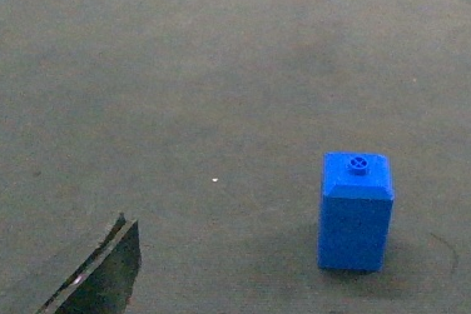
Q1. need width of the blue block at column 356, row 203
[cm] Reply in plain English.
A1. The blue block at column 356, row 203 measures 4.5 cm across.

Q2. From the image, estimate how long the blue block at column 356, row 203 really is. [cm] Reply in plain English.
A2. The true length of the blue block at column 356, row 203, not its pixel size, is 8.3 cm.

